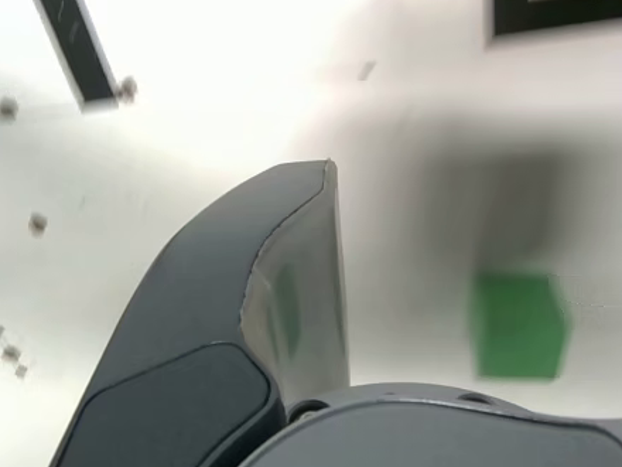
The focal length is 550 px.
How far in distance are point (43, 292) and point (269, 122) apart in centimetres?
18.6

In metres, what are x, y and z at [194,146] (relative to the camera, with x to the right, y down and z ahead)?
(-0.057, -0.043, 0.271)

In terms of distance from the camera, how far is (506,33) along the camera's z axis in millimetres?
224

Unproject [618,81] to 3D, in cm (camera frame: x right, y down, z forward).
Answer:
(13.2, -6.5, 22.9)

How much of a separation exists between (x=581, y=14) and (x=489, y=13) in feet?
0.12

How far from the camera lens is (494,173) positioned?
0.26 metres

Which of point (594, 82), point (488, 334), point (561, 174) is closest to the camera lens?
point (594, 82)

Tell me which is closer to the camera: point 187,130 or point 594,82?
point 594,82

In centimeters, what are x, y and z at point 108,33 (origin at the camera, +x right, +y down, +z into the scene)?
(-9.0, -8.9, 24.5)

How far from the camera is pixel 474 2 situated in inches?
8.60

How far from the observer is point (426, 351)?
0.33 m

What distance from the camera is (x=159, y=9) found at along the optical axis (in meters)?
0.24

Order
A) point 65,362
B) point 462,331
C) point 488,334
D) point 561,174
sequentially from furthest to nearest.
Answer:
point 65,362, point 462,331, point 488,334, point 561,174

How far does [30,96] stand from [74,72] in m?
0.03

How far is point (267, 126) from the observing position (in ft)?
0.86

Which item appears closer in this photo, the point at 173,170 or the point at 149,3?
the point at 149,3

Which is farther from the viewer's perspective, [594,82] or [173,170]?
[173,170]

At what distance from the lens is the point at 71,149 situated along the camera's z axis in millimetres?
281

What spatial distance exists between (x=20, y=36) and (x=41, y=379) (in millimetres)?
242

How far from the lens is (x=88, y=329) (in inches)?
13.95

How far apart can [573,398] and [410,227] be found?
0.16 m

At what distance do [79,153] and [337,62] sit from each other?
0.14 m

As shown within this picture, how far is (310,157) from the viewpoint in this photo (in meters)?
0.27
